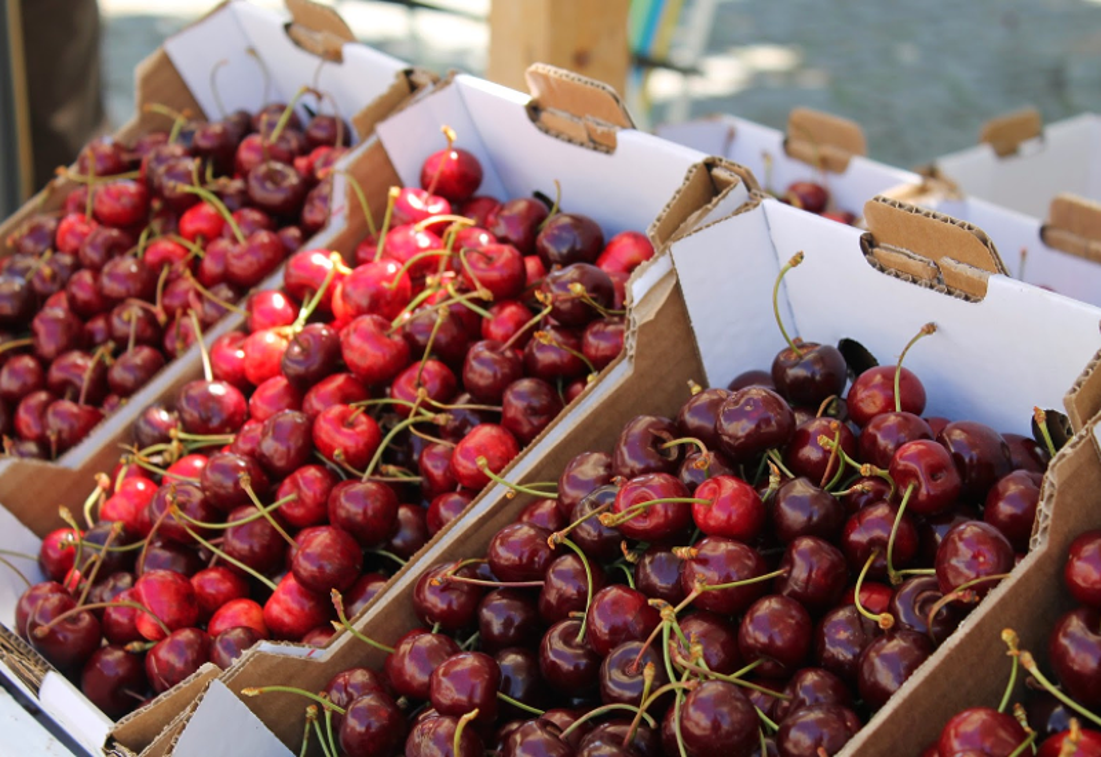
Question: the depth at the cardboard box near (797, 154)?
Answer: About 0.878 m.

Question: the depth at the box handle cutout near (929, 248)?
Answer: About 0.564 m.

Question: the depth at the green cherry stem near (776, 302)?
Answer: About 0.606 m.

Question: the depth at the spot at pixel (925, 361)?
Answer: About 0.580 m.

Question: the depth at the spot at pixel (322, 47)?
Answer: About 0.828 m.

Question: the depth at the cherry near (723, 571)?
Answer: About 0.515 m.

